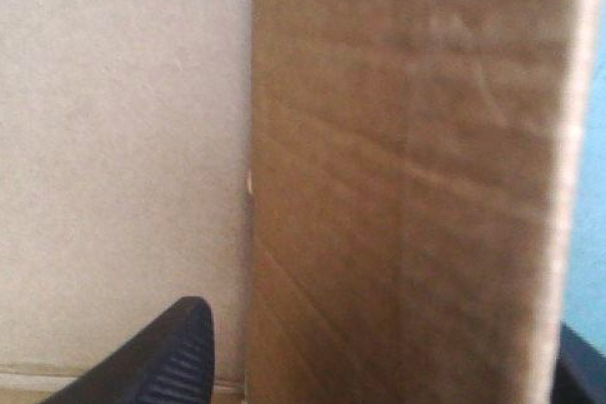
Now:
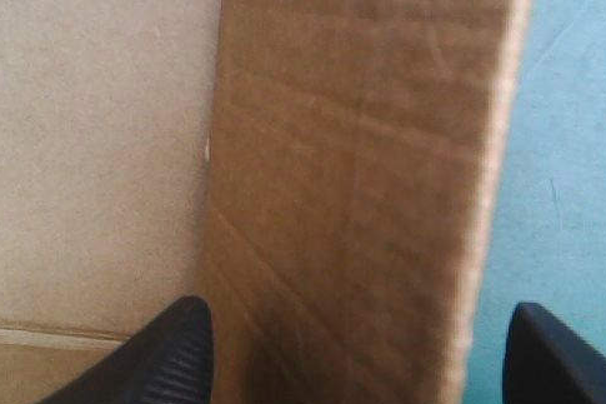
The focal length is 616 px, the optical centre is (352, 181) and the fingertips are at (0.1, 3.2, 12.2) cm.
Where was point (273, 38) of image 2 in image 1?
[304, 70]
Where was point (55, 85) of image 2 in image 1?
[81, 127]
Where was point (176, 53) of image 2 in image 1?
[203, 83]
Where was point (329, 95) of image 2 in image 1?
[368, 136]
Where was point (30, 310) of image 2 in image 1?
[78, 357]
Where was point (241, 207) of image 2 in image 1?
[288, 247]
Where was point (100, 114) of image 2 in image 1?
[129, 153]
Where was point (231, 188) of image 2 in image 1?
[277, 226]
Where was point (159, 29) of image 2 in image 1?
[180, 60]
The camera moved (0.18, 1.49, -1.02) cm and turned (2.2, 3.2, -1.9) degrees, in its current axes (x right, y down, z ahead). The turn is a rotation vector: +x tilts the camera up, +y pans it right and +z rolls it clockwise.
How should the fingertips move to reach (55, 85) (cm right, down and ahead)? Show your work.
Match in image 1: (81, 127)
Lens distortion: small
Without the rotation = (81, 127) rotated by (-2.2, -3.2, 1.9) degrees = (41, 140)
Parallax in y = 140 − 85 = 55 px
Pixels from centre = 140 − 181 = -41 px
Depth = (focal length × move down − pixels from centre × move ahead) ÷ parallax = (616 × 1.49 − (-41) × (-1.02)) ÷ 55 = (917.84 − 41.82) ÷ 55 = 876.02 ÷ 55 = 15.9 cm
Right of the camera = (x − centre x) × depth ÷ focal length = (55 − 352) × 15.9 ÷ 616 = -7.7 cm
Down from the camera = (y − centre y) × depth ÷ focal length = (85 − 181) × 15.9 ÷ 616 = -2.5 cm
Offset = (right, down, depth) − fingertips = (-7.7, -2.5, 15.9) − (0.1, 3.2, 12.2) = (-7.8, -5.7, 3.7) cm
Between the fingers? no
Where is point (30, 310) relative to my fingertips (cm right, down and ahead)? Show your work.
Match in image 1: (78, 357)
Lens distortion: small
Without the rotation = (78, 357) rotated by (-2.2, -3.2, 1.9) degrees = (26, 378)
Parallax in y = 378 − 310 = 68 px
Pixels from centre = 378 − 181 = 197 px
Depth = (focal length × move down − pixels from centre × move ahead) ÷ parallax = (616 × 1.49 − 197 × (-1.02)) ÷ 68 = (917.84 − (-200.94)) ÷ 68 = 1118.78 ÷ 68 = 16.5 cm
Right of the camera = (x − centre x) × depth ÷ focal length = (30 − 352) × 16.5 ÷ 616 = -8.6 cm
Down from the camera = (y − centre y) × depth ÷ focal length = (310 − 181) × 16.5 ÷ 616 = 3.5 cm
Offset = (right, down, depth) − fingertips = (-8.6, 3.5, 16.5) − (0.1, 3.2, 12.2) = (-8.7, 0.3, 4.3) cm
Between the fingers? no
